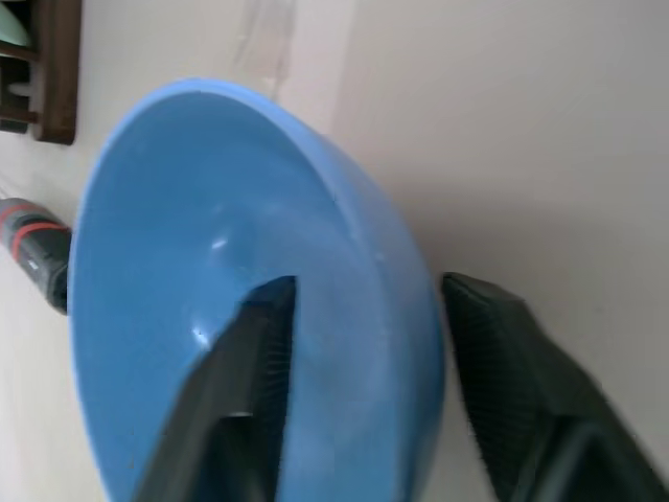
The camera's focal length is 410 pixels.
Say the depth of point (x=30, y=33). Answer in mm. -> Roughly 273 mm.
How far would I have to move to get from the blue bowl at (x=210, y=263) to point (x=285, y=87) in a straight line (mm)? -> Roughly 75 mm.
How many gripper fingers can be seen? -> Two
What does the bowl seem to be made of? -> Smooth plastic
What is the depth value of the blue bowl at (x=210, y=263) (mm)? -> Roughly 163 mm.
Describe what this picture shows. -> Two dark gripper fingers are positioned on either side of the rim of a blue bowl on a pale surface, with a dark grey object with red bands and part of a brown rack-like object at the left.
